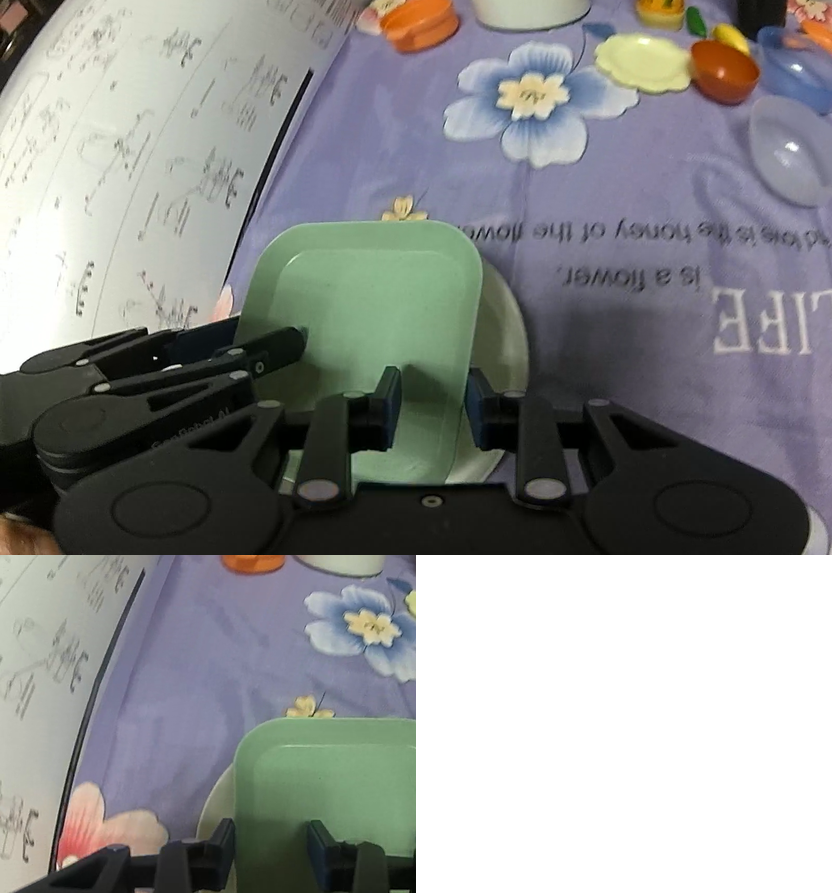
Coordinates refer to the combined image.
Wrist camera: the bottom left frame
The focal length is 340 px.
depth at the purple flowered cloth @ (222, 659) (cm):
32
viewer distance to the surface at (185, 657) (cm):
32
point-to-point distance the surface at (190, 663)–the square green plate @ (351, 786) (cm):
19
Euclidean distance the purple flowered cloth @ (222, 659) to the surface at (185, 657) (cm):
3
camera depth of the square green plate @ (351, 786) (cm):
17
range to the surface at (80, 773) (cm):
26
